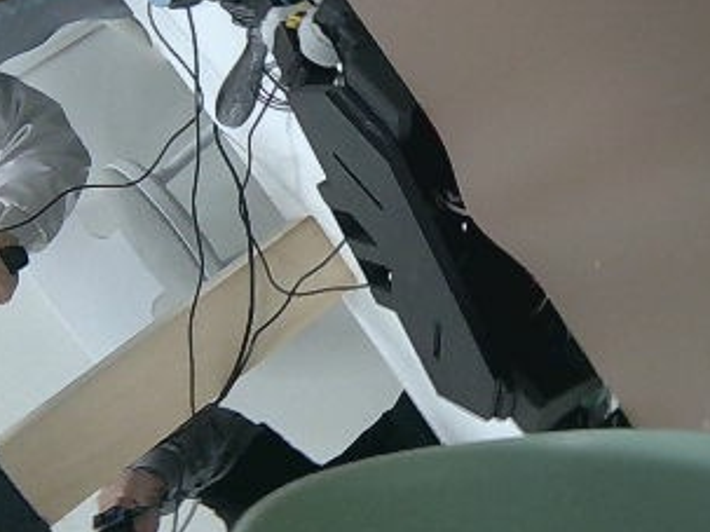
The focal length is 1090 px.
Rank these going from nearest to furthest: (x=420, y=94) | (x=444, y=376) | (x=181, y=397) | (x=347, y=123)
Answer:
(x=420, y=94), (x=347, y=123), (x=444, y=376), (x=181, y=397)

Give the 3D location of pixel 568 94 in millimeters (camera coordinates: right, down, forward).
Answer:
(96, -77, 481)

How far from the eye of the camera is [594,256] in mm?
554

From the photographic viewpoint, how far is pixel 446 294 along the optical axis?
0.67 metres

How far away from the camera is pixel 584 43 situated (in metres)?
0.45

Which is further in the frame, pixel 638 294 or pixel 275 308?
pixel 275 308

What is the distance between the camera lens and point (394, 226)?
67.5cm

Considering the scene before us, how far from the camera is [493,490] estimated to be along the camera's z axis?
0.19 metres

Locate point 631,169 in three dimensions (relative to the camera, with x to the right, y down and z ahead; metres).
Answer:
(0.124, -0.043, 0.479)

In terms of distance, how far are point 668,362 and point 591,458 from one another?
0.39 meters

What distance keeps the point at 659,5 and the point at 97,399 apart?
0.86 metres

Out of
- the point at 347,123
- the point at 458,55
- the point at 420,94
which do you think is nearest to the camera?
the point at 458,55

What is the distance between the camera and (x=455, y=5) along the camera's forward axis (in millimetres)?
509

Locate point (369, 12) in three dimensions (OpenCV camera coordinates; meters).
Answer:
(0.007, -0.135, 0.577)

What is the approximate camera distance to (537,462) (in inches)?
7.59

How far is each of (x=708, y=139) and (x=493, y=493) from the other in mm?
277

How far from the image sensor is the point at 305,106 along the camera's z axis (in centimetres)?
68.8

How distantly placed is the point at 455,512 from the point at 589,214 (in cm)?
36.5

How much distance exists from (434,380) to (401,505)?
603mm

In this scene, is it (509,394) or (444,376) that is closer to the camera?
(509,394)

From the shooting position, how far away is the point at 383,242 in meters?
0.71

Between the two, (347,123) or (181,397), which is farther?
(181,397)

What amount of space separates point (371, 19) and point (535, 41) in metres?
0.14
